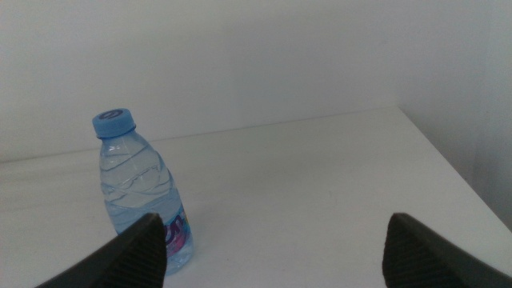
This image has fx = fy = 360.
How far must I push the gripper forward so the fingertips line up with the bottle? Tell me briefly. Answer: About 18.0 centimeters along the axis.
Give me the side offset to the bottle, measured from the fingertips. Answer in a sentence. Answer: I'd say 10.7 centimeters to the left.
